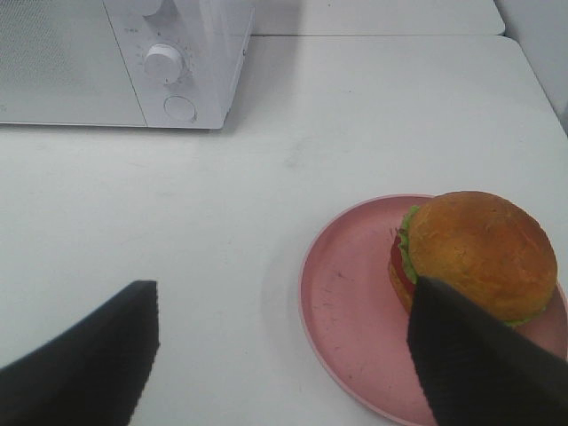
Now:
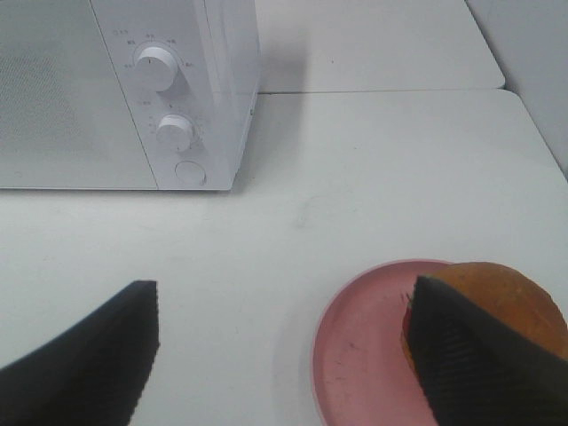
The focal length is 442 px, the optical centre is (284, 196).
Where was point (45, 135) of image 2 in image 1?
[30, 65]
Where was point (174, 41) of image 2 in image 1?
out of view
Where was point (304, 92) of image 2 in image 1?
[299, 35]
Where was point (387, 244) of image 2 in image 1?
[378, 182]
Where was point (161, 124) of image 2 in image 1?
[148, 53]
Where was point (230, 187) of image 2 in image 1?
[221, 126]
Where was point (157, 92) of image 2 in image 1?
[144, 17]
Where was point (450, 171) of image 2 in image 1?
[444, 114]
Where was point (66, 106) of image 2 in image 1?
[50, 34]
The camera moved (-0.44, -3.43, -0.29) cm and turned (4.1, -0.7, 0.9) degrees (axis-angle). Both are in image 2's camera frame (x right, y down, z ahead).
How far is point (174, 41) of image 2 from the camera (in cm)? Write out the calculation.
Same point in image 1: out of view, so can't triangulate
Estimated depth: about 41.0 cm
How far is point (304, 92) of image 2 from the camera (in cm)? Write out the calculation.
Same point in image 1: (299, 35)
Lens distortion: small
Corrected for the turn = (299, 35) rotated by (-4.1, 0.7, -0.9) degrees = (302, 70)
Shift in y = 70 - 92 = -22 px
Pixels from centre = 70 - 196 = -126 px
Depth = (focal length * move down - pixels from centre * move ahead) / shift = (442 * (-3.43) - (-126) * (-0.29)) / (-22) = (-1516.06 - 36.54) / (-22) = -1552.6 / (-22) = 70.6 cm
